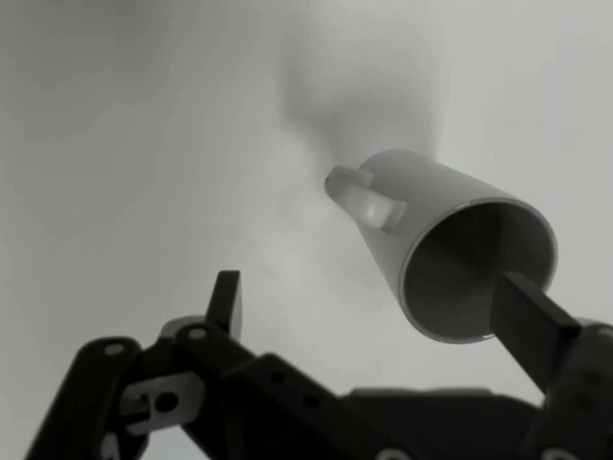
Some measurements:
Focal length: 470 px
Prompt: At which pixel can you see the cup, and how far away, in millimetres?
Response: column 430, row 223, 219 mm

